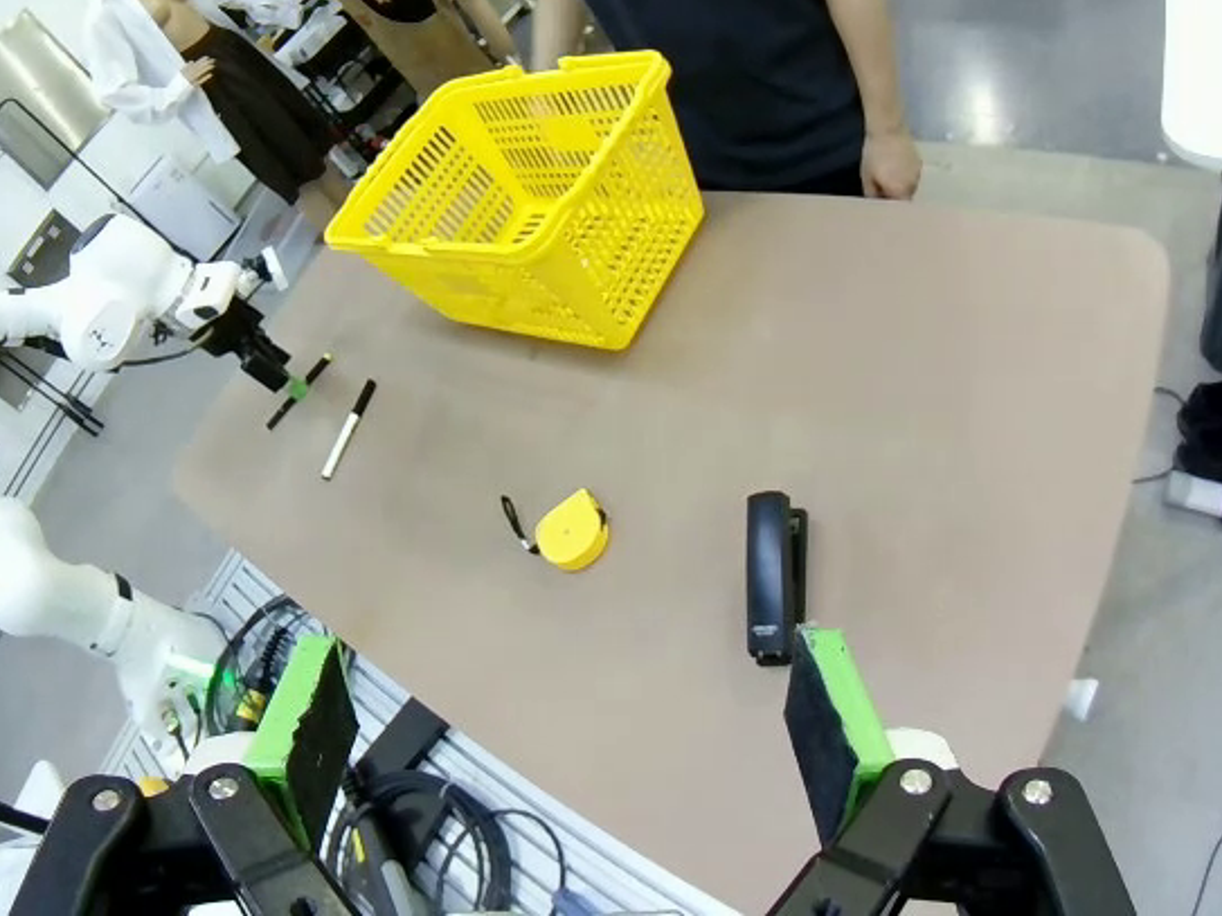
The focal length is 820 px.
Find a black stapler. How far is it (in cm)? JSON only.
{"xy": [775, 523], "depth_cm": 54.0}
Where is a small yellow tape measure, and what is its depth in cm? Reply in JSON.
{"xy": [570, 539], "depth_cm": 66.7}
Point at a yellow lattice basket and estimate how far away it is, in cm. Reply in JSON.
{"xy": [595, 196], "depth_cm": 68.8}
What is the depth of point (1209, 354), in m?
1.23
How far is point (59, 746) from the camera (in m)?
2.59
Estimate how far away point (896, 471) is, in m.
0.57
